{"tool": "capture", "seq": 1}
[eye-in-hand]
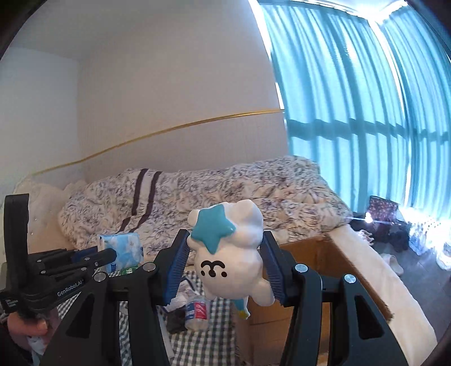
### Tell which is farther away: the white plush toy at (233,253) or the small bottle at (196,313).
the small bottle

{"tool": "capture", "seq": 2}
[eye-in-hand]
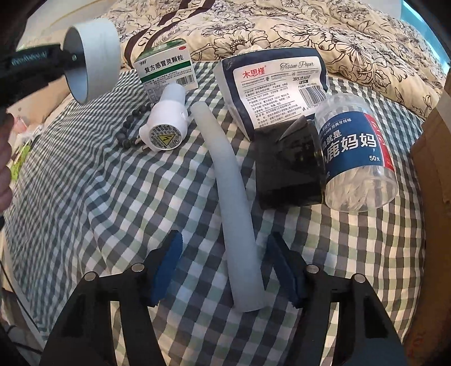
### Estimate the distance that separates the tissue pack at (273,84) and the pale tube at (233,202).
roughly 0.12 metres

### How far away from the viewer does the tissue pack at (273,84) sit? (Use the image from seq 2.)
roughly 0.14 metres

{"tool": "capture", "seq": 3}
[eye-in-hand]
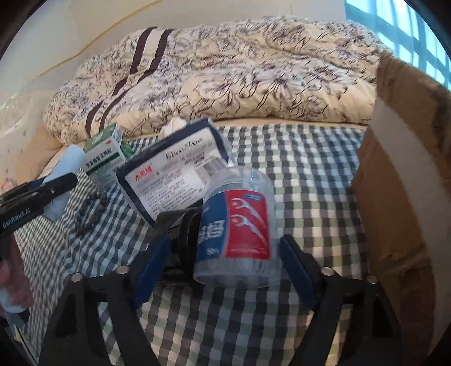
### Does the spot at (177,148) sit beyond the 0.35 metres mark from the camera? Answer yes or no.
no

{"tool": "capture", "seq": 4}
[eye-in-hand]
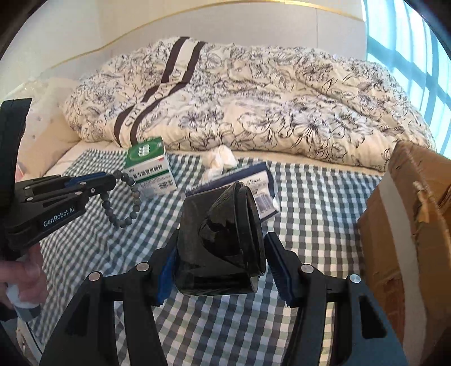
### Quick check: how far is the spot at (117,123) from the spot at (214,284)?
roughly 0.57 metres

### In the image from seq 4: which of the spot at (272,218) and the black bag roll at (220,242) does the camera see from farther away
the spot at (272,218)

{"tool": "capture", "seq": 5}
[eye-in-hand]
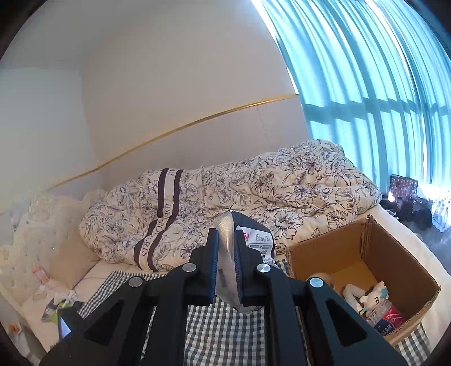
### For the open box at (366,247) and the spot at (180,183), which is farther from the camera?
the spot at (180,183)

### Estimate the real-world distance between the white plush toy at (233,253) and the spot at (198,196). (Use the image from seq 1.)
roughly 0.81 metres

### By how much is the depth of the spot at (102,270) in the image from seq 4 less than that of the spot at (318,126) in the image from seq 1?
1.02 metres

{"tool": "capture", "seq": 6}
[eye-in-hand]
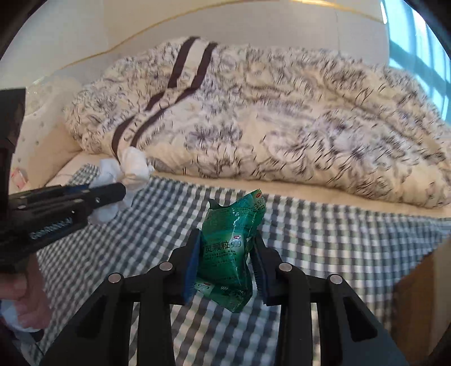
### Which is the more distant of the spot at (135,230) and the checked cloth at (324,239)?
the spot at (135,230)

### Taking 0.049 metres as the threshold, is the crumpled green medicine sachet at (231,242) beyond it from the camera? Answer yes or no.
yes

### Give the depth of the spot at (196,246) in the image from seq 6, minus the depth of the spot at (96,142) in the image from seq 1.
-1.26 metres

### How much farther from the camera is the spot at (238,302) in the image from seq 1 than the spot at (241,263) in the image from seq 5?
0.03 metres

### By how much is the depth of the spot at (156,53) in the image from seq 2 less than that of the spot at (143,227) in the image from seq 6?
0.09 metres

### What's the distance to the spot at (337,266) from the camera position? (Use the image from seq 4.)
roughly 0.17 metres

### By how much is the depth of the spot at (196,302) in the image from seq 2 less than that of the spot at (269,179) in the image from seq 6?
0.18 metres

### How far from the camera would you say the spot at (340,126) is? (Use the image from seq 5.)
roughly 1.11 metres

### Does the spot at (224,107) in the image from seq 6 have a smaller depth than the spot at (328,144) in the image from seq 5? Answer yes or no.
yes

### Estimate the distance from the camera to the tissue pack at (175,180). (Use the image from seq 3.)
roughly 0.18 metres

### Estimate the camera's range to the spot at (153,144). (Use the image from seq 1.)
roughly 1.30 metres

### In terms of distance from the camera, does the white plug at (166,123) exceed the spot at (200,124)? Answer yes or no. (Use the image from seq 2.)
no

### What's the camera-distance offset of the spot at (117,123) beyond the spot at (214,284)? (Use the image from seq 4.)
roughly 0.37 metres

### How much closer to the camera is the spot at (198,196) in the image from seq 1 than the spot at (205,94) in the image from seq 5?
0.27 metres

